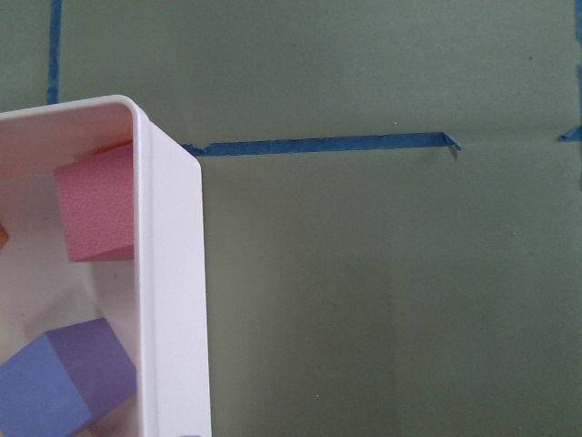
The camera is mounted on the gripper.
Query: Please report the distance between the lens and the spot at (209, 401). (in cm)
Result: About 30.1 centimetres
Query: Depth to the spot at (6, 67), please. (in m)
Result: About 0.359 metres
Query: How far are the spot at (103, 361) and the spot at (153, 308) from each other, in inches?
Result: About 4.1 inches
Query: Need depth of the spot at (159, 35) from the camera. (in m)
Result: About 0.335 metres
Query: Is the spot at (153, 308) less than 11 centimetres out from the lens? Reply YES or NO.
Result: NO
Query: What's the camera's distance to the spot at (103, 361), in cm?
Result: About 28.8 centimetres
